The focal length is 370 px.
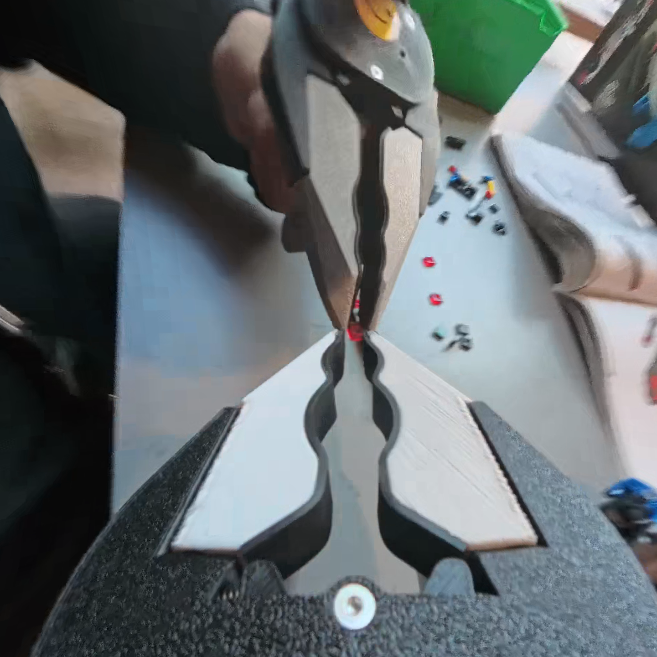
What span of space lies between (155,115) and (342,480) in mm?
271

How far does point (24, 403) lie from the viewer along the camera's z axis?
0.164 m

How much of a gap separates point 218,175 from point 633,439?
37.2 centimetres

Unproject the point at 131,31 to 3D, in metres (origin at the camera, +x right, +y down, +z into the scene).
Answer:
(-0.111, -0.168, 0.246)

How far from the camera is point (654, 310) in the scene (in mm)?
313

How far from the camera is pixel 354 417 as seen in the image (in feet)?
0.692

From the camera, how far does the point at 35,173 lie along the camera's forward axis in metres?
0.219

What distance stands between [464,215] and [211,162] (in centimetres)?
22.6

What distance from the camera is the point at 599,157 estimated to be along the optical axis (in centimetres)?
54.0

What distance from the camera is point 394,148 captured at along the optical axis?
0.180 meters

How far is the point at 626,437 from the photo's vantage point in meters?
0.250

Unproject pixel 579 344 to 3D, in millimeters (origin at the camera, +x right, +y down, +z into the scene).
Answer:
(219, 15, 301)

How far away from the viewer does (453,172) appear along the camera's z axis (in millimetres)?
388

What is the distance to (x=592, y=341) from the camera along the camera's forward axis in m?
0.289

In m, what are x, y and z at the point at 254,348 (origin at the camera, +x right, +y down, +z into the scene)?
(-0.042, 0.014, 0.221)
